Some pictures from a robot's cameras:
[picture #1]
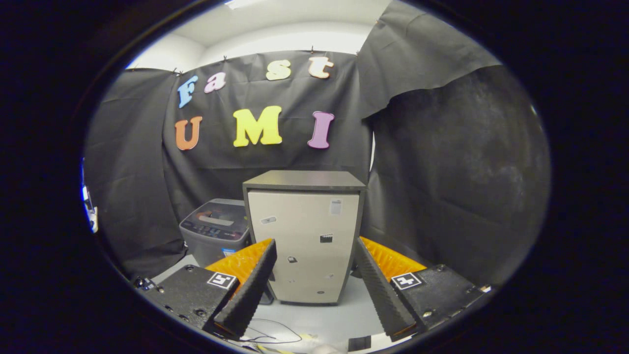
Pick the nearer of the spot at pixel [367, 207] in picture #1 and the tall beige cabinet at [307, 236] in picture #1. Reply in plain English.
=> Of the tall beige cabinet at [307, 236] in picture #1 and the spot at pixel [367, 207] in picture #1, the one nearer the lens is the tall beige cabinet at [307, 236] in picture #1.
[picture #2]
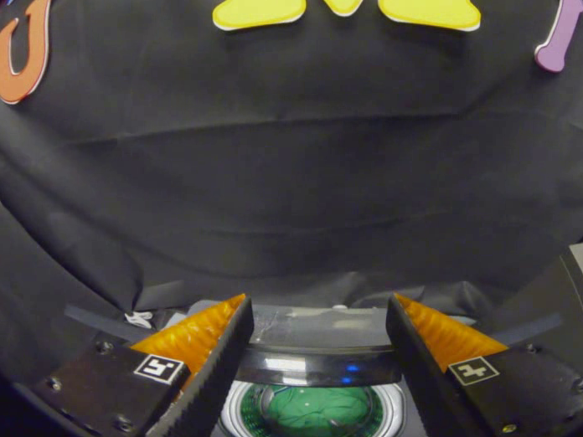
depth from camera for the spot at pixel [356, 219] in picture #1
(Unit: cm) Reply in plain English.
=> Measured from the camera, the spot at pixel [356, 219] in picture #1 is 48.4 cm away.
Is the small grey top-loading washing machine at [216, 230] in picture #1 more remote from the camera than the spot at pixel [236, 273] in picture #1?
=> yes
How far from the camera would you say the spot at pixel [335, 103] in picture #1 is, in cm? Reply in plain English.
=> The camera is separated from the spot at pixel [335, 103] in picture #1 by 100.3 cm.
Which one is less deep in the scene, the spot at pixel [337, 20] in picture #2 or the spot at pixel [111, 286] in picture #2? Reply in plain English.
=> Looking at the spot at pixel [337, 20] in picture #2 and the spot at pixel [111, 286] in picture #2, what sits nearer the lens is the spot at pixel [337, 20] in picture #2.
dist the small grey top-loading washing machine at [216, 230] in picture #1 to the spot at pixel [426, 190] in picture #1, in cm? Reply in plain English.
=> The 3D distance between the small grey top-loading washing machine at [216, 230] in picture #1 and the spot at pixel [426, 190] in picture #1 comes to 89.7 cm.
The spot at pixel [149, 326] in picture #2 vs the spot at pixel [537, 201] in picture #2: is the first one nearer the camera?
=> no
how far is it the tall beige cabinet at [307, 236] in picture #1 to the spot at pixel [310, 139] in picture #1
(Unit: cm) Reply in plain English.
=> Taking depth into account, the tall beige cabinet at [307, 236] in picture #1 and the spot at pixel [310, 139] in picture #1 are 77.5 cm apart.
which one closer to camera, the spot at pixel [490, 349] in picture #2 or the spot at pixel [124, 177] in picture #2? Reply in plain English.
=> Measured from the camera, the closer of the spot at pixel [490, 349] in picture #2 and the spot at pixel [124, 177] in picture #2 is the spot at pixel [490, 349] in picture #2.
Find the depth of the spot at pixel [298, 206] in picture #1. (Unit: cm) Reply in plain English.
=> The photo places the spot at pixel [298, 206] in picture #1 at a depth of 47.2 cm.
